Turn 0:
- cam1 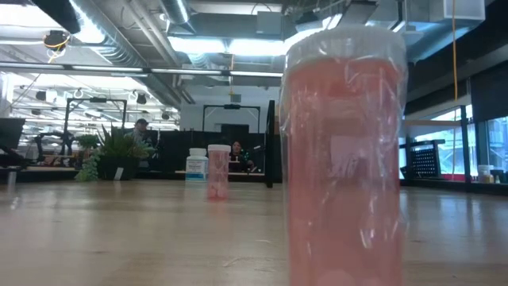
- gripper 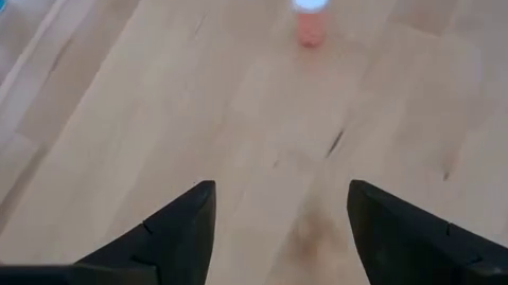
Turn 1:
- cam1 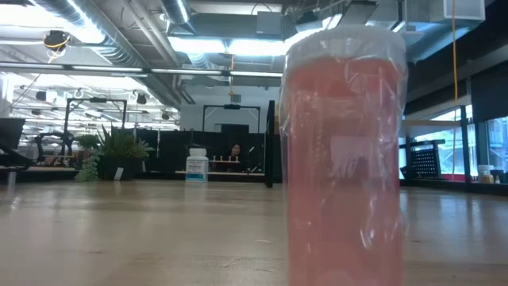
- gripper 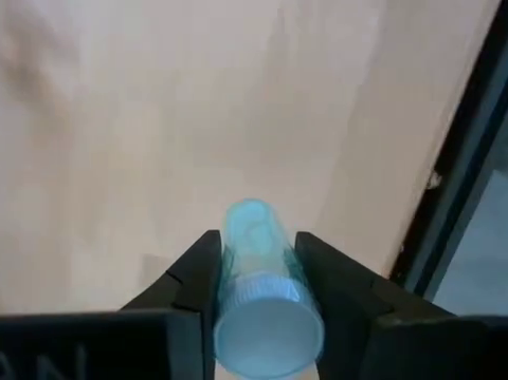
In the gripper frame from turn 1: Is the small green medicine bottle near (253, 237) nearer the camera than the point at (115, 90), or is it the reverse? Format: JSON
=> {"estimate": "small green medicine bottle near (253, 237)"}
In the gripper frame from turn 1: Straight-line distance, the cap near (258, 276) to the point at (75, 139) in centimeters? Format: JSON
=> {"estimate_cm": 14.9}
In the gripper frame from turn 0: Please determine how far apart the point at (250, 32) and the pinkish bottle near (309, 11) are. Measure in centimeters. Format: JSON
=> {"estimate_cm": 8.3}
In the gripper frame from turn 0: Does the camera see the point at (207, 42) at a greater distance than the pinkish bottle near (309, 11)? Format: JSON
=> {"estimate": true}
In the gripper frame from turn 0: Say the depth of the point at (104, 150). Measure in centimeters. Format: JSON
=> {"estimate_cm": 31.8}
